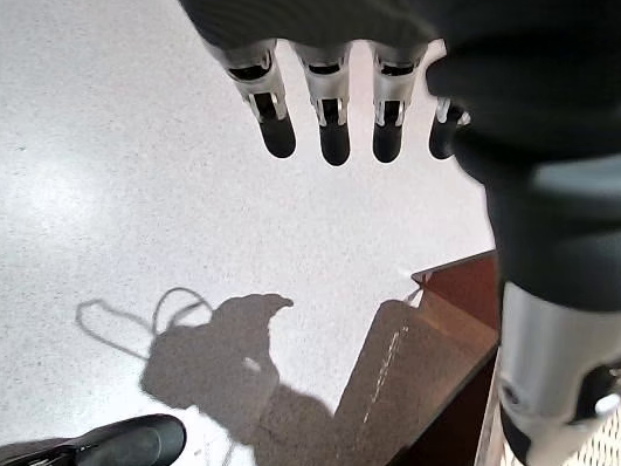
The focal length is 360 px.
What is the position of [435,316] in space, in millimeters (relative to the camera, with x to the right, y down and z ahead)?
(228, 153, 642)

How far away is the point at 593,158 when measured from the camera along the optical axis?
49mm

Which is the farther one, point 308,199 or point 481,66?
point 308,199

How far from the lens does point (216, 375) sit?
0.502 m

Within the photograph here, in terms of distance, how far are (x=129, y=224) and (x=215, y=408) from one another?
28.2cm

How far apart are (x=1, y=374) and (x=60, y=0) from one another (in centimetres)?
57.3

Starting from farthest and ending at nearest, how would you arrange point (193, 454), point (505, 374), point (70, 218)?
point (70, 218) → point (193, 454) → point (505, 374)

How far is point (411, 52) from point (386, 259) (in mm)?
553

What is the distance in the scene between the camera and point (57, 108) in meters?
0.579

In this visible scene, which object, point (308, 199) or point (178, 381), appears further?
point (308, 199)

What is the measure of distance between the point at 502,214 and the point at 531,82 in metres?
0.022

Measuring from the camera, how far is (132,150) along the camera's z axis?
0.587 meters

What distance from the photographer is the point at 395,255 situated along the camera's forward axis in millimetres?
666

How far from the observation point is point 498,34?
1.95 inches

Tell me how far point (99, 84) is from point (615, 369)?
71.3 centimetres

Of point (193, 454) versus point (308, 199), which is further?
point (308, 199)

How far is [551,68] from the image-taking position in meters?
0.046

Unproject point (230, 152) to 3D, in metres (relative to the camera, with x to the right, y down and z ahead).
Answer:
(-0.131, -0.133, 0.636)

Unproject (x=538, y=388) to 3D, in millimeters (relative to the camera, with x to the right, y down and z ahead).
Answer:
(50, 34, 75)

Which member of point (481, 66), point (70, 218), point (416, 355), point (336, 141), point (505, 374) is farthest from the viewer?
point (416, 355)

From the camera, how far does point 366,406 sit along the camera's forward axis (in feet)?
1.770

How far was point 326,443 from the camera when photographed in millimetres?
504

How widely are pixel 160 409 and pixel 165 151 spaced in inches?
14.72
